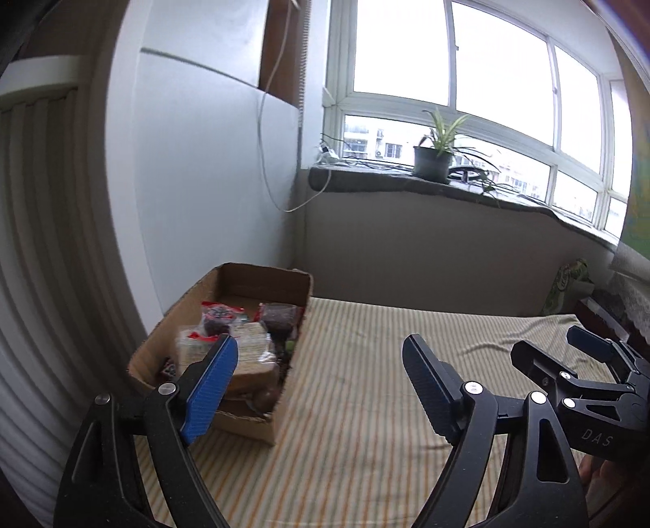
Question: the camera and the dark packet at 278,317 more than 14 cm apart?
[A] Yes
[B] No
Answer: [A] Yes

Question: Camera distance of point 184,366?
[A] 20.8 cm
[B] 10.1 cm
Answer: [A] 20.8 cm

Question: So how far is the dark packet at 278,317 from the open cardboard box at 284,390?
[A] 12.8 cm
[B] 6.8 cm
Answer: [A] 12.8 cm

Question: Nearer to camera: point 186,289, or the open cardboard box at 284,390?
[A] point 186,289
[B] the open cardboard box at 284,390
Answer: [B] the open cardboard box at 284,390

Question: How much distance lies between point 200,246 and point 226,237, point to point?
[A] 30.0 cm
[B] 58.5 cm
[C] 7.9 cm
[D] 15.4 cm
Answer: [C] 7.9 cm

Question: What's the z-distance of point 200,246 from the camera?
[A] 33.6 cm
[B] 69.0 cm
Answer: [A] 33.6 cm

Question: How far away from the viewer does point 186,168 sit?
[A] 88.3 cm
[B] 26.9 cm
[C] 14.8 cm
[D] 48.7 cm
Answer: [B] 26.9 cm

